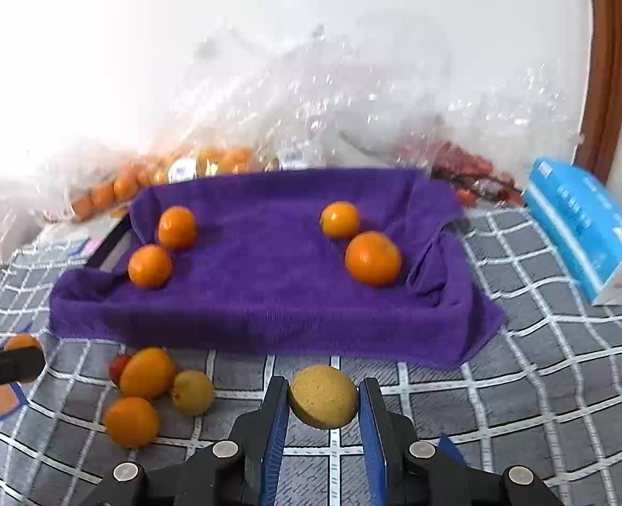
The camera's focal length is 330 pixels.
whether the point at 56,210 is farther from the viewer than the point at 421,228
Yes

What's the camera's distance to the point at 482,359?
About 185 mm

The point at 126,254 nearer to the lens than the point at 296,284?
No

Quick one: the point at 360,335 nearer the lens than the point at 520,226?
Yes

